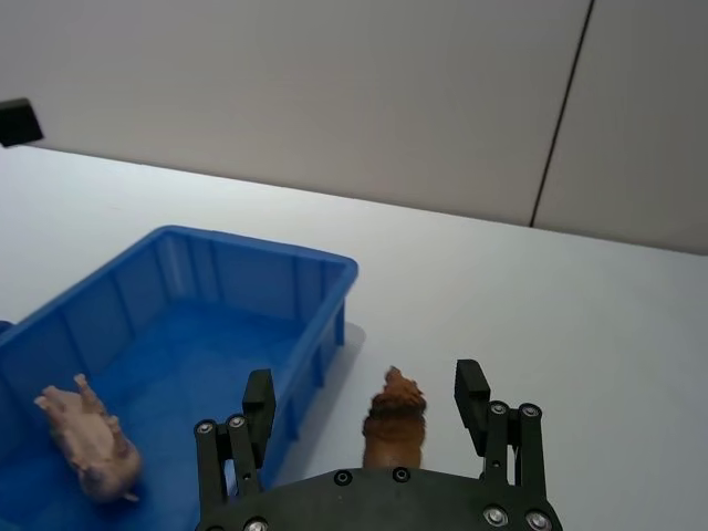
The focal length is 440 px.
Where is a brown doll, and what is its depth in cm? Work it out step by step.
Pixel: (395, 423)
Edge pixels: (367, 417), (425, 419)
Size in the image = sqrt((425 - 367)**2 + (419 - 417)**2) = 58 px
Actual size ~ 3.1 cm
Depth = focal length * actual size / size in the image = 440 * 3.1 / 58 = 23.5 cm
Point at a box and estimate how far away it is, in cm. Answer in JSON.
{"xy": [267, 278], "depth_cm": 36.0}
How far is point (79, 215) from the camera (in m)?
0.530
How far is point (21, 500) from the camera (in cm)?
24.5
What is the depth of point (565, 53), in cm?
43.7
